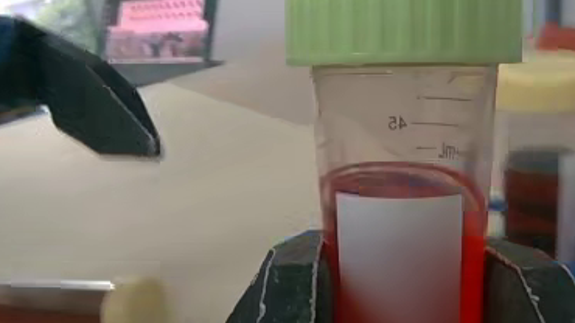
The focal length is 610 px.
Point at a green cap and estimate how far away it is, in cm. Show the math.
Pixel: (384, 14)
Opposite edges: (286, 16), (521, 14)
Apparent span = sqrt((521 - 286)^2 + (16 - 14)^2) = 235 px
Physical span ≈ 3.0 cm
Depth = focal length * physical span / apparent span = 610 * 3.0 / 235 = 7.8 cm
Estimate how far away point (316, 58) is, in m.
0.076
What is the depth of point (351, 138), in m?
0.080
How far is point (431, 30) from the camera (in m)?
0.071
